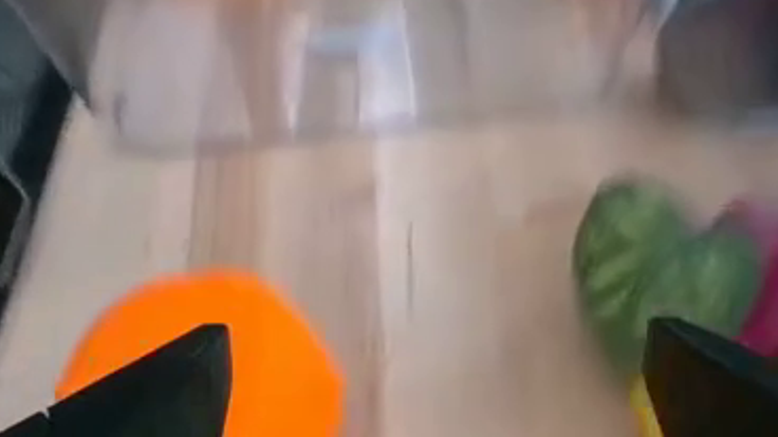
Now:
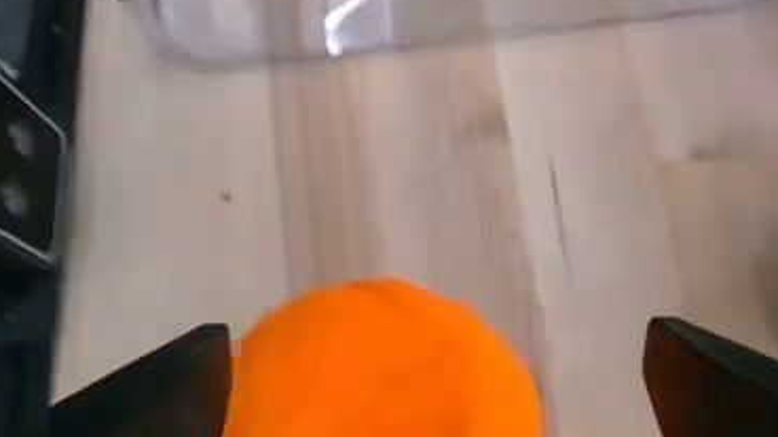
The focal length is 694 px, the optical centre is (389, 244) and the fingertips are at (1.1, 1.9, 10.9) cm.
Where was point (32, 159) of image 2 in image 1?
out of view
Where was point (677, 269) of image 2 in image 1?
[501, 302]
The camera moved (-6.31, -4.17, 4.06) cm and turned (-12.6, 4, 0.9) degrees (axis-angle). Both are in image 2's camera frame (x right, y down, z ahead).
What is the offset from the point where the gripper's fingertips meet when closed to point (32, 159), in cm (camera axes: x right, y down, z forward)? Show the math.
In image 1: out of view, so can't triangulate
Depth by eye ≈ 19.2 cm
Right of the camera = (x − centre x) × depth / focal length = (32 − 389) × 19.2 / 694 = -9.9 cm
Down from the camera = (y − centre y) × depth / focal length = (159 − 244) × 19.2 / 694 = -2.4 cm
From the fingertips = (right, down, depth) − fingertips = (-9.9, -2.4, 19.2) − (1.1, 1.9, 10.9) = (-11.0, -4.3, 8.3) cm
Between the fingers? no
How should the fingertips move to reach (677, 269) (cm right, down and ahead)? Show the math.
In image 1: (501, 302)
Lens distortion: small
Corrected for the turn = (501, 302) rotated by (12.6, -4, -0.9) degrees = (452, 147)
Disparity in x = 452 − 677 = -225 px
Pixels from centre = 452 − 389 = 63 px
Depth = (focal length × move right − pixels from centre × move ahead) / disparity = (694 × (-6.31) − 63 × 4.06) / (-225) = (-4379.14 − 255.78) / (-225) = -4634.92 / (-225) = 20.6 cm
Right of the camera = (x − centre x) × depth / focal length = (677 − 389) × 20.6 / 694 = 8.5 cm
Down from the camera = (y − centre y) × depth / focal length = (269 − 244) × 20.6 / 694 = 0.7 cm
From the fingertips = (right, down, depth) − fingertips = (8.5, 0.7, 20.6) − (1.1, 1.9, 10.9) = (7.4, -1.2, 9.7) cm
Between the fingers? no
